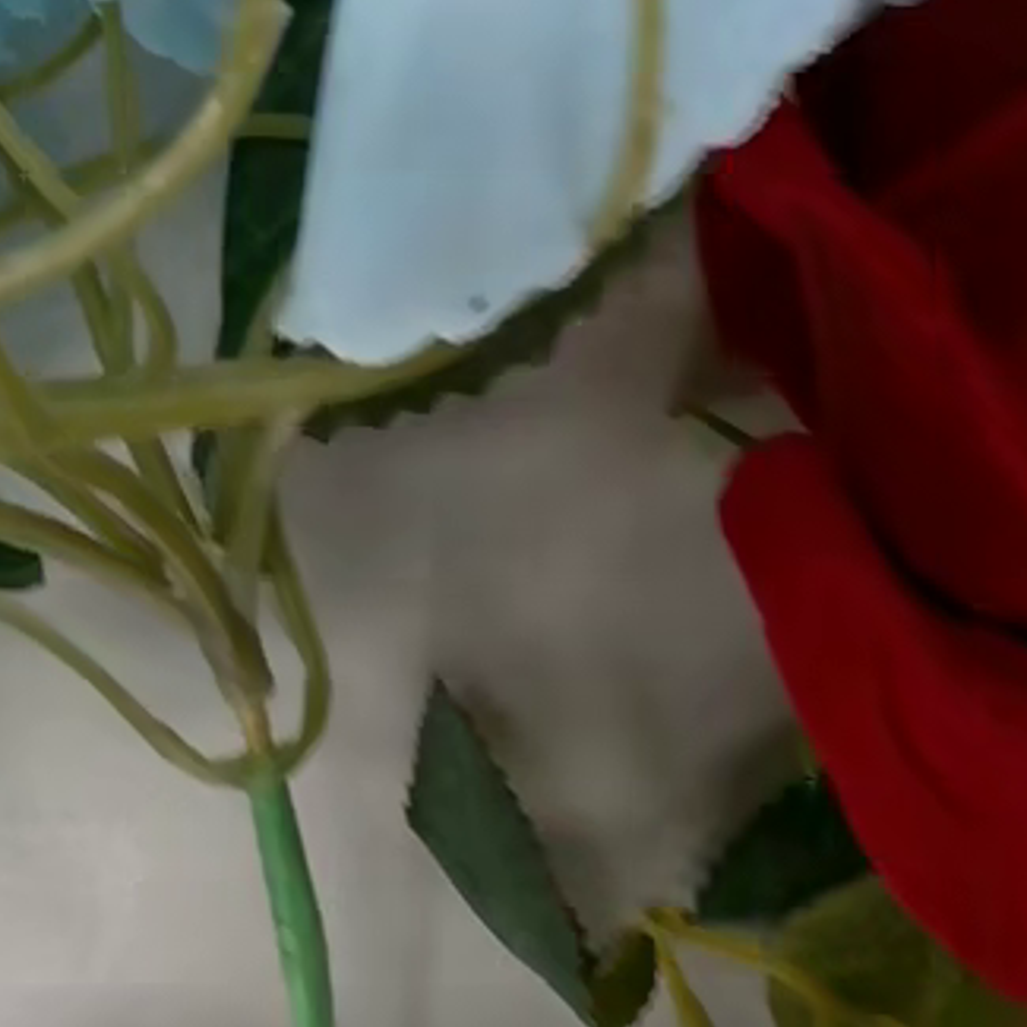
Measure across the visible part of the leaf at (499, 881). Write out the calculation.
Physical size ≈ 1.2 cm
Edge pixels: (469, 906), (543, 846)
Size in the image = √((543 - 469)² + (906 - 846)²) = 95 px
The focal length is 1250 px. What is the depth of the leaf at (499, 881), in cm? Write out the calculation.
Distance = focal length · physical size / size in the image = 1250 · 1.2 / 95 = 15.8 cm
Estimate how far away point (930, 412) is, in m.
0.08
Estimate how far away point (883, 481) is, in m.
0.09
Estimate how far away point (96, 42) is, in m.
0.12
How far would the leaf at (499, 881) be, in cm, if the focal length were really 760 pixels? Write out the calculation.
Distance = focal length · physical size / size in the image = 760 · 1.2 / 95 = 9.6 cm
